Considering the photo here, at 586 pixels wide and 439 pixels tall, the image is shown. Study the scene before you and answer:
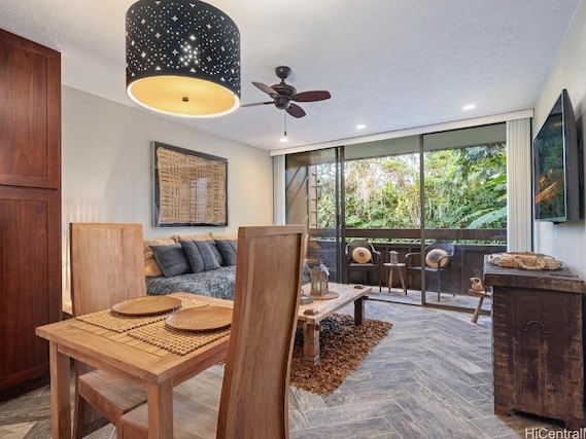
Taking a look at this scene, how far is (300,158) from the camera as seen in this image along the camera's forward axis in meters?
5.78

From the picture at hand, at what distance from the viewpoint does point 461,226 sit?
4.46 m

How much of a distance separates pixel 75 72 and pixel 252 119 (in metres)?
1.92

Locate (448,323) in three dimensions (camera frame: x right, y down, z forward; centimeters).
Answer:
(178, 120, 372)

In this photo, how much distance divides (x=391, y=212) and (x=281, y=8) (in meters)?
4.48

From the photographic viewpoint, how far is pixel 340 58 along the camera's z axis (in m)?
2.57

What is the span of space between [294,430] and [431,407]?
899mm

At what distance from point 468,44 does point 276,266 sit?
7.99 feet

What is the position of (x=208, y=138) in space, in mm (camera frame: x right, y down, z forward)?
(-1253, -1199, 4615)

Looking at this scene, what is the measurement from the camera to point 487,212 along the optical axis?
430cm

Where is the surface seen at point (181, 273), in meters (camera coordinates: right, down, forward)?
(-1.27, 0.62, 3.53)

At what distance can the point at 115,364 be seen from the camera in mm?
1007

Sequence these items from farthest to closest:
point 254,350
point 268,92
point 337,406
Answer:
point 268,92 > point 337,406 > point 254,350

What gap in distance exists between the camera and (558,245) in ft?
8.48

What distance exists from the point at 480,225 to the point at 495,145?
1.06 metres

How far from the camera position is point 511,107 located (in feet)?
12.4

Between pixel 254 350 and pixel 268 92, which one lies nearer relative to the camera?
pixel 254 350

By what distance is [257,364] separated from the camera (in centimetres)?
103

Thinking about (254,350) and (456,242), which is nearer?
(254,350)

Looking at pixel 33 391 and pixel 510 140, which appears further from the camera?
pixel 510 140

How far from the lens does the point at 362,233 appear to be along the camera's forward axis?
19.5 ft

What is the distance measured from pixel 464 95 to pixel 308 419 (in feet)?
11.0

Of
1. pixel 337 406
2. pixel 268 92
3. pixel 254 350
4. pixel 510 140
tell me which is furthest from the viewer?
pixel 510 140
